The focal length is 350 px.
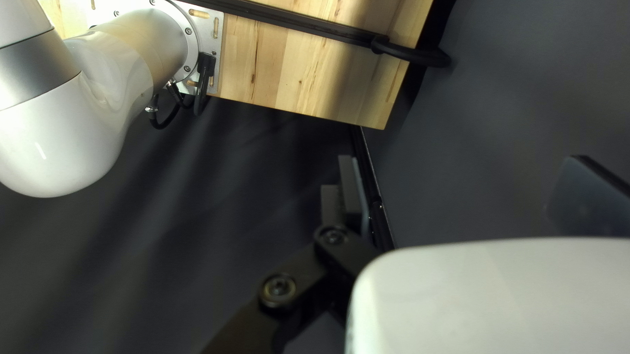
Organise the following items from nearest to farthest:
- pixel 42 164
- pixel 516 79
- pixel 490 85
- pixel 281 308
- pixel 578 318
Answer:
pixel 578 318
pixel 281 308
pixel 42 164
pixel 516 79
pixel 490 85

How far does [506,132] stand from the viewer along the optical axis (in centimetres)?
44.5

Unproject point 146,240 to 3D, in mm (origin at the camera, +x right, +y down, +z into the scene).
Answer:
(-287, 114, 602)

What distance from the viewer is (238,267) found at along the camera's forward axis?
601mm

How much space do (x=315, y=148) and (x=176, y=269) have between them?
428 millimetres

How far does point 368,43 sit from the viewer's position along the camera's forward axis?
0.508 meters

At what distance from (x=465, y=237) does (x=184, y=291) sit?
43.8 centimetres

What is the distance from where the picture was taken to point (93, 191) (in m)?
0.650

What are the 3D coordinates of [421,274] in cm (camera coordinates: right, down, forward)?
(2.3, 2.1, 7.2)

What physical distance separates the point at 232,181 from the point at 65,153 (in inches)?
18.15

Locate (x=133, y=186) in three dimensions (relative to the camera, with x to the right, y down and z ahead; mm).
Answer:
(-347, 22, 676)

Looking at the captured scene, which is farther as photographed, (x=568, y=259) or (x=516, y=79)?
(x=516, y=79)

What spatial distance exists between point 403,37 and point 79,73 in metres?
0.417

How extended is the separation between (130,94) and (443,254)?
1.139 feet

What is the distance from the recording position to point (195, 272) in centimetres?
57.9

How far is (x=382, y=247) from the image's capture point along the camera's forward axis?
69.1cm

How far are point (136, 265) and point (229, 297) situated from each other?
16.3cm

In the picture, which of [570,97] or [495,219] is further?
[495,219]

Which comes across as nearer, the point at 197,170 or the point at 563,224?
the point at 563,224

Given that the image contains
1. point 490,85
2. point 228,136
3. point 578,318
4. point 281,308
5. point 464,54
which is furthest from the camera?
point 228,136

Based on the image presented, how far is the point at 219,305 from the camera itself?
54.9 cm

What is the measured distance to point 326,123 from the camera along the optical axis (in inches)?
36.83

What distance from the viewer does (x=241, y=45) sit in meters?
0.520
